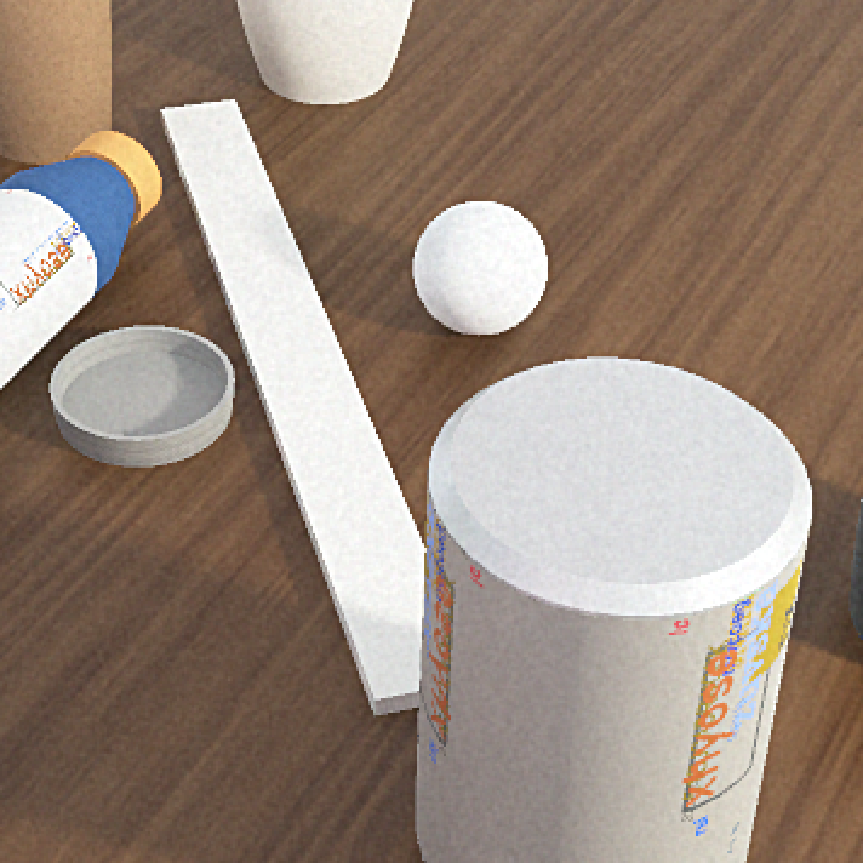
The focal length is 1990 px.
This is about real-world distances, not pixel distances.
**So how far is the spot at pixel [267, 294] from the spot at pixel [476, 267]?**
Approximately 70 millimeters.

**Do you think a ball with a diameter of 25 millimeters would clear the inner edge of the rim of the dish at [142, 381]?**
Yes.

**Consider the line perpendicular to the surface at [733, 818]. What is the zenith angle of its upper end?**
Approximately 89°.

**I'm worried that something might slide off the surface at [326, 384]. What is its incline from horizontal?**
Approximately 0°.

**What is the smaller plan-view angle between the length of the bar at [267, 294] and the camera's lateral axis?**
Approximately 73°.

